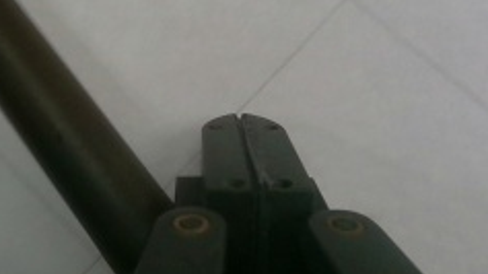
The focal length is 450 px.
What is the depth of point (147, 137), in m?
0.12
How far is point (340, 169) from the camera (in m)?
0.11
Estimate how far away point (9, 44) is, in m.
0.10
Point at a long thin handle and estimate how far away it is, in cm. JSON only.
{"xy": [114, 194], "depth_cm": 8.8}
